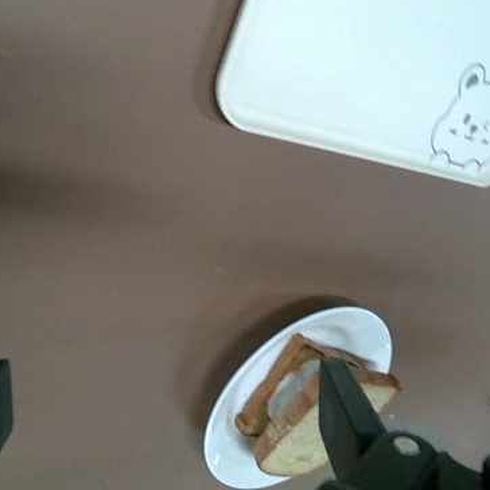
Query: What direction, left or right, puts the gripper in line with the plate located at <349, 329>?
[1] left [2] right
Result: [2] right
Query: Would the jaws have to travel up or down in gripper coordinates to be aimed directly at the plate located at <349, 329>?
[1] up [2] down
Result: [2] down
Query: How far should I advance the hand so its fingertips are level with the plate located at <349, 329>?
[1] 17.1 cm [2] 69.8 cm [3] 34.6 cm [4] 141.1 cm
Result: [3] 34.6 cm
